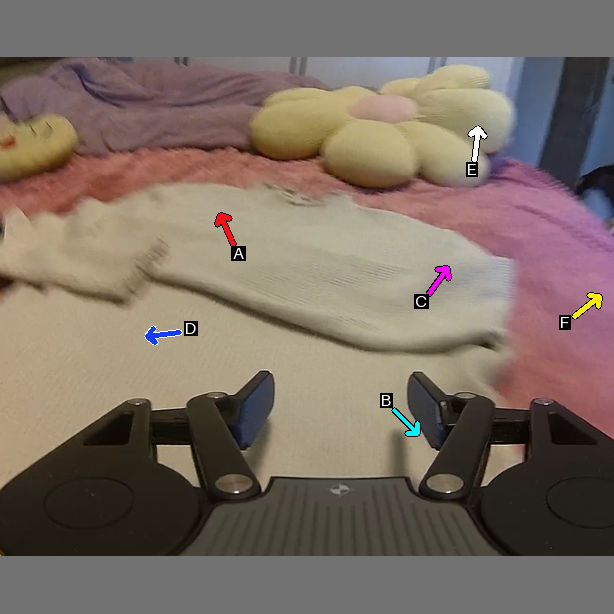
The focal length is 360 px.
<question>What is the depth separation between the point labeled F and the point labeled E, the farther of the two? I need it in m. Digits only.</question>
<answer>0.253</answer>
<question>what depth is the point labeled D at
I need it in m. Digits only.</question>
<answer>0.209</answer>
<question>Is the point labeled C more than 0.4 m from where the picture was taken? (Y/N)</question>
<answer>N</answer>
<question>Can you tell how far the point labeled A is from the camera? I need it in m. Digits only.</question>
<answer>0.359</answer>
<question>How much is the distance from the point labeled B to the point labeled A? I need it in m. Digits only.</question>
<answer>0.288</answer>
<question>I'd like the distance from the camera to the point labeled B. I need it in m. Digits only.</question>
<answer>0.169</answer>
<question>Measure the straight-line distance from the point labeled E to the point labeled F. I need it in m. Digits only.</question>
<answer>0.415</answer>
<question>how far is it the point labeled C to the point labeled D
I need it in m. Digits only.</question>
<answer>0.247</answer>
